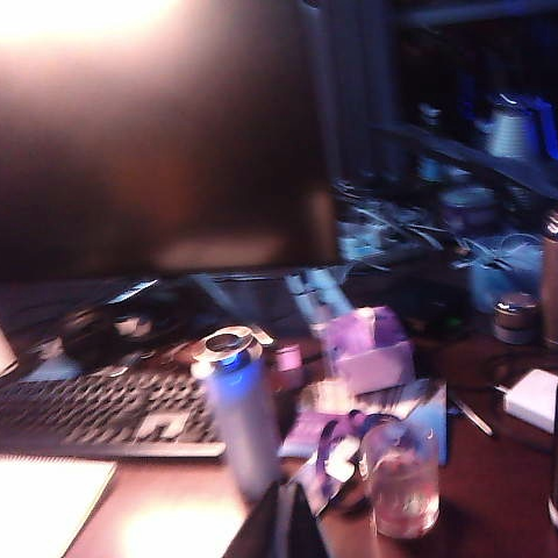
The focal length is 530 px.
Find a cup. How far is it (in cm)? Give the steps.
Location: (400, 450)
Edge pixels: (367, 481), (437, 479)
Apparent span = √((437 − 367)² + (481 − 479)²) = 70 px
Real span ≈ 7.1 cm
Depth = focal length × real span / apparent span = 530 × 7.1 / 70 = 53.8 cm
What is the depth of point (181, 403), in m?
0.742
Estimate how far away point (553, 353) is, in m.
0.790
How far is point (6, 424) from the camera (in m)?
0.756
